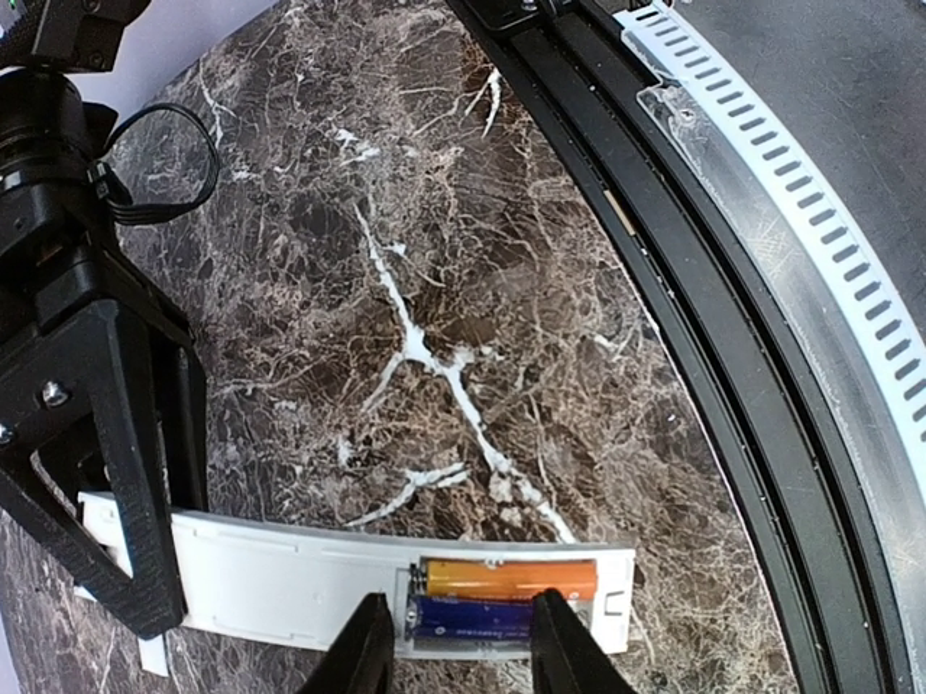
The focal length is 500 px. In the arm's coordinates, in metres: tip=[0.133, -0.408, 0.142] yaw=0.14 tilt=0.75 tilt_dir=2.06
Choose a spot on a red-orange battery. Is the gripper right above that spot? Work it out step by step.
Red-orange battery: pixel (452, 579)
Where the gripper would land: (483, 595)
Gap right in the picture ~ -0.008 m
Gap up in the picture ~ 0.004 m
Picture right, in the arm's axes = (cos(yaw), sin(yaw)) = (cos(0.14), sin(0.14)) = (0.990, 0.140)
Picture up, in the arm's axes = (-sin(yaw), cos(yaw)) = (-0.140, 0.990)
Move = gap right * picture right + gap up * picture up = -0.008 * (0.990, 0.140) + 0.004 * (-0.140, 0.990) = (-0.008, 0.003) m
Target = tip + move = (0.133, -0.408) + (-0.008, 0.003) = (0.125, -0.405) m
Length of the move = sqrt((-0.008)**2 + 0.003**2) = 0.009 m
Lined up (within 0.02 m)? 0.009 < 0.02, so yes
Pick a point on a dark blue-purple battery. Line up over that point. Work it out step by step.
Dark blue-purple battery: pixel (436, 618)
Where the gripper would land: (483, 595)
Gap right in the picture ~ -0.010 m
Gap up in the picture ~ -0.005 m
Picture right, in the arm's axes = (cos(yaw), sin(yaw)) = (cos(0.14), sin(0.14)) = (0.990, 0.140)
Picture up, in the arm's axes = (-sin(yaw), cos(yaw)) = (-0.140, 0.990)
Move = gap right * picture right + gap up * picture up = -0.010 * (0.990, 0.140) + (-0.005) * (-0.140, 0.990) = (-0.009, -0.006) m
Target = tip + move = (0.133, -0.408) + (-0.009, -0.006) = (0.124, -0.414) m
Length of the move = sqrt((-0.009)**2 + (-0.006)**2) = 0.011 m
Lined up before the move (within 0.02 m)? 0.011 < 0.02, so yes
